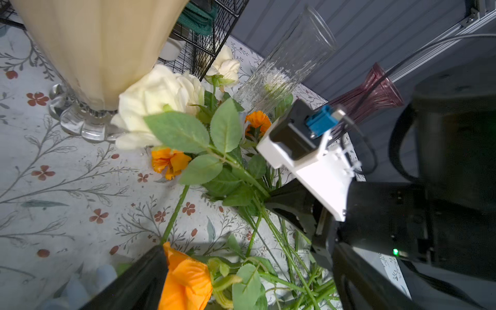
Looking through the camera, the orange bloom at pixel (188, 281) is about 6 inches away.
The orange bloom at pixel (188, 281) lies to the gripper's left.
